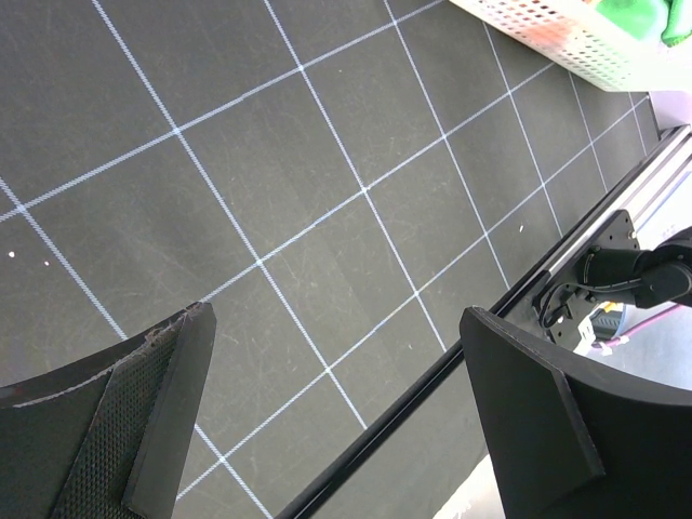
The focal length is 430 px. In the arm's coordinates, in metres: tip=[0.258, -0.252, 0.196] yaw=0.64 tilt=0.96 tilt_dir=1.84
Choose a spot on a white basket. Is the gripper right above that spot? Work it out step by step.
White basket: at (566, 29)
Going straight down, the gripper lands at: (223, 285)
Offset right in the image ≈ 0.282 m
Offset up in the image ≈ 0.223 m
Image right, in the arm's axes = (cos(yaw), sin(yaw)) = (cos(0.64), sin(0.64)) = (0.802, 0.597)
Image up, in the arm's axes = (-sin(yaw), cos(yaw)) = (-0.597, 0.802)
Move = offset right × image right + offset up × image up = 0.282 × (0.802, 0.597) + 0.223 × (-0.597, 0.802) = (0.093, 0.347) m
Goal = tip + move = (0.258, -0.252) + (0.093, 0.347) = (0.351, 0.095) m
Distance to move = √(0.093² + 0.347²) = 0.359 m
Lined up (within 0.02 m)? 0.359 ≥ 0.02, so no
